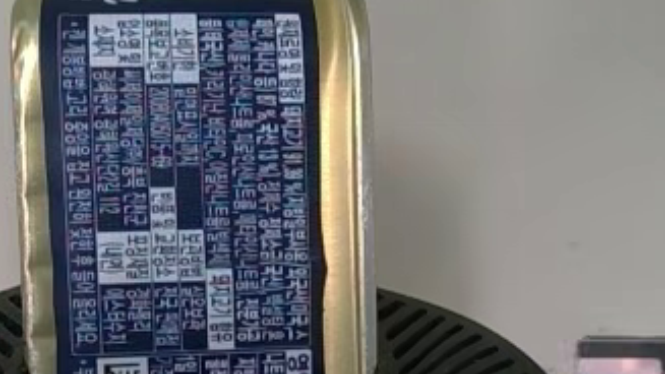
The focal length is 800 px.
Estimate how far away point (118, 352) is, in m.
0.10
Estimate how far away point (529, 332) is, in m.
0.23
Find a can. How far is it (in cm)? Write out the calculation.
Pixel: (194, 173)
Opposite edges: (24, 287), (371, 270)
Apparent span = sqrt((371 - 24)^2 + (287 - 270)^2) = 347 px
Physical span: about 4.5 cm
Depth = focal length * physical span / apparent span = 800 * 4.5 / 347 = 10.4 cm
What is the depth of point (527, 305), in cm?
23.0
